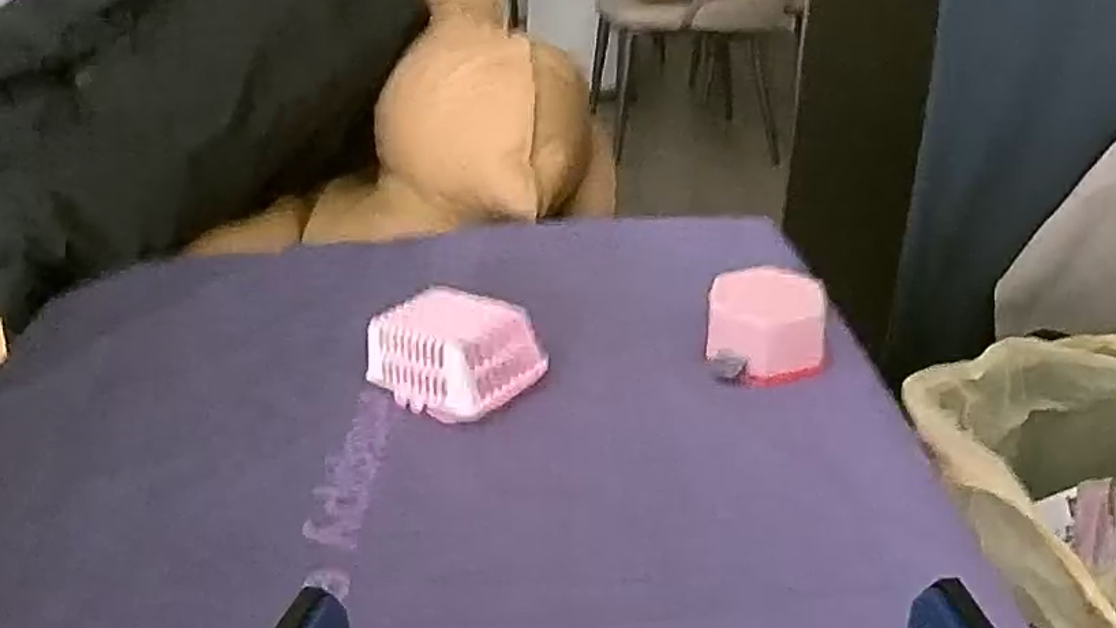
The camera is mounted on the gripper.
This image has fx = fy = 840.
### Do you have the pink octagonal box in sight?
Yes

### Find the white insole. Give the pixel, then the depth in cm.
I can't find the white insole in this picture.

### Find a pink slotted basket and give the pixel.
<453, 355>

